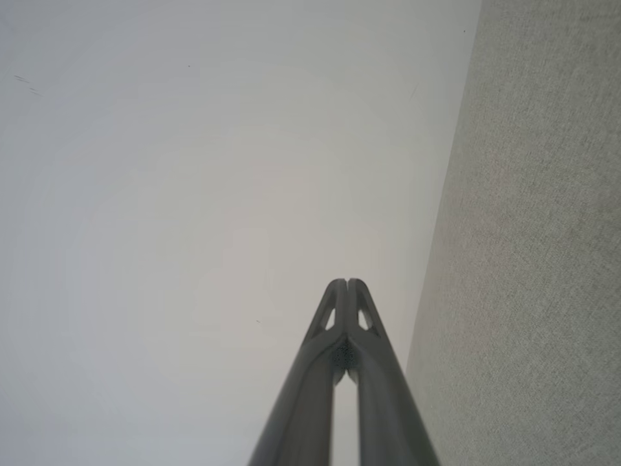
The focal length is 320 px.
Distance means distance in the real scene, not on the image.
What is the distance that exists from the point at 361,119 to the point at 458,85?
0.161 meters

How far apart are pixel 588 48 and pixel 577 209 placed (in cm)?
7.9

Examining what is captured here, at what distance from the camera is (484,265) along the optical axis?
0.775 ft

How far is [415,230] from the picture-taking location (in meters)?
0.579

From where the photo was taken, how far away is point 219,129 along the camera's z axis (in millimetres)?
511

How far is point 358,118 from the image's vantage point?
53.1cm

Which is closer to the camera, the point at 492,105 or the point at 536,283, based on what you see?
the point at 536,283

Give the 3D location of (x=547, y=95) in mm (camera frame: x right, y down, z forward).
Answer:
(137, -80, 175)

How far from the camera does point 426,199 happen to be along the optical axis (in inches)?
22.56

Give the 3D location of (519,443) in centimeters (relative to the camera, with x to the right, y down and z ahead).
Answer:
(13.6, 13.7, 18.3)

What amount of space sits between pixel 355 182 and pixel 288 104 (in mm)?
159

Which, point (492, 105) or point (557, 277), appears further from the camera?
point (492, 105)

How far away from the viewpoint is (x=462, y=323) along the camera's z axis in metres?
0.273

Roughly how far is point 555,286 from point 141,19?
564 mm

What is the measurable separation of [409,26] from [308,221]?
1.087 feet

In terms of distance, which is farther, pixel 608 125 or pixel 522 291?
pixel 522 291

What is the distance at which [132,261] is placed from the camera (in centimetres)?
58.9

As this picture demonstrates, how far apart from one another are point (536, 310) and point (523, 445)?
0.090 m

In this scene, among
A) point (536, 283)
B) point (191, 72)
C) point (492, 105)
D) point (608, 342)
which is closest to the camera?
point (608, 342)

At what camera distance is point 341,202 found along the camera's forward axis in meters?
0.554

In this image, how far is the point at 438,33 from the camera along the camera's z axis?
475 mm

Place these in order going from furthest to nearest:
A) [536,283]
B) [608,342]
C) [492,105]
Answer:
[492,105], [536,283], [608,342]

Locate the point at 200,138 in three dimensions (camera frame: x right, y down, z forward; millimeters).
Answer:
(-165, -142, 515)
